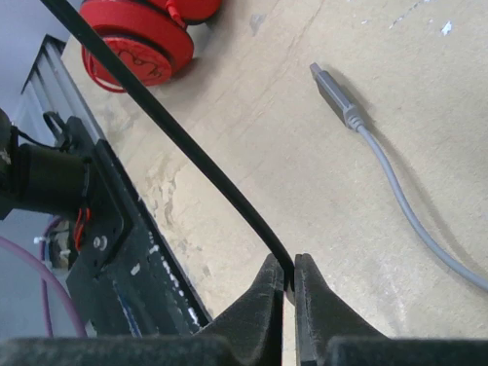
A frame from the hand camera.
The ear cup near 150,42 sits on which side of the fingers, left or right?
Left.
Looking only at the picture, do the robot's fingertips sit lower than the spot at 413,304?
No.
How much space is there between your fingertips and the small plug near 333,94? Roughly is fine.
Around 13cm.
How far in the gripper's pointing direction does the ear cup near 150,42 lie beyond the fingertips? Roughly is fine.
Around 22cm.
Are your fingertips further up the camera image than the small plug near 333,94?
No.
